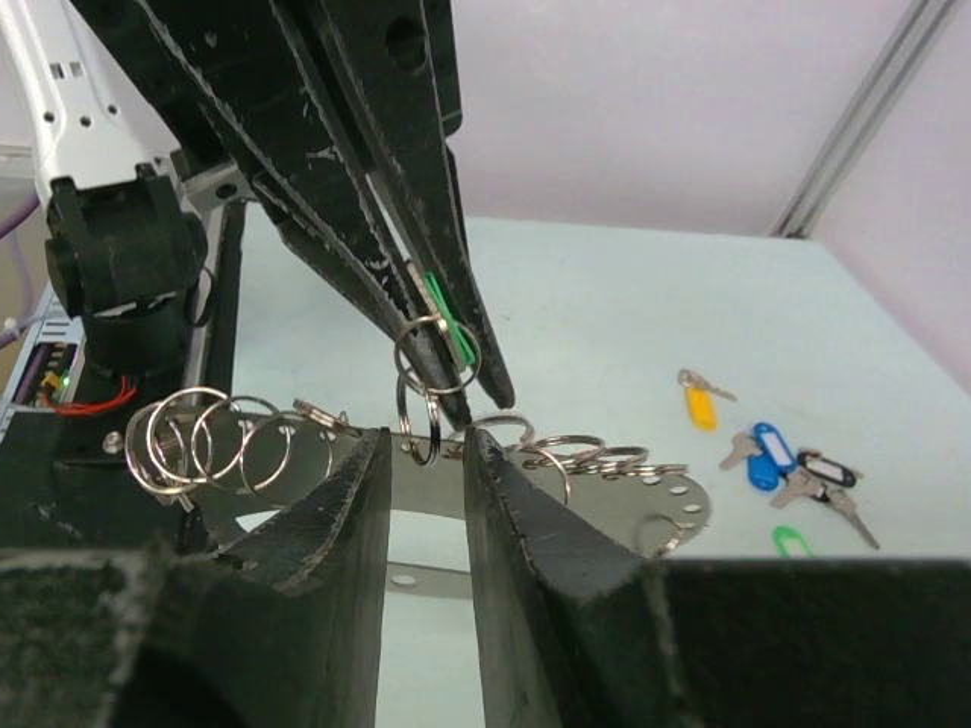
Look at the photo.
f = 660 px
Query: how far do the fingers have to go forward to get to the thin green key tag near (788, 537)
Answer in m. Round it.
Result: In the pointing direction, the distance still to close between the jaws and the thin green key tag near (788, 537) is 0.12 meters.
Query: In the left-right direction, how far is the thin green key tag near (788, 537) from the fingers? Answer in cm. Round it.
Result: The lateral offset of the thin green key tag near (788, 537) from the gripper fingertips is 26 centimeters right.
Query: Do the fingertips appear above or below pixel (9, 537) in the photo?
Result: In the photo, the fingertips are above pixel (9, 537).
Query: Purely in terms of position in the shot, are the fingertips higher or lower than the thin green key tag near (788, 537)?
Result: The fingertips are higher in the shot.
